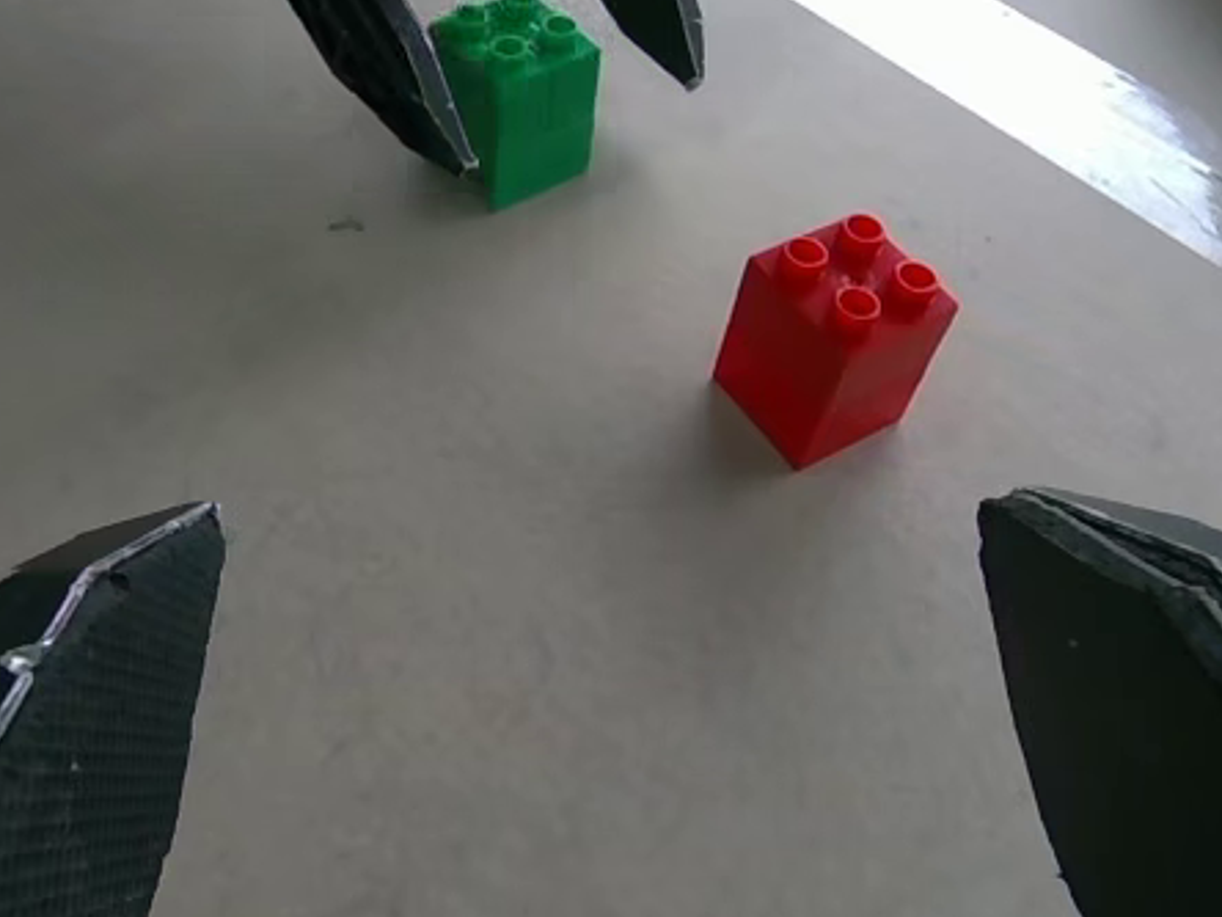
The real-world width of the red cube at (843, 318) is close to five centimetres.
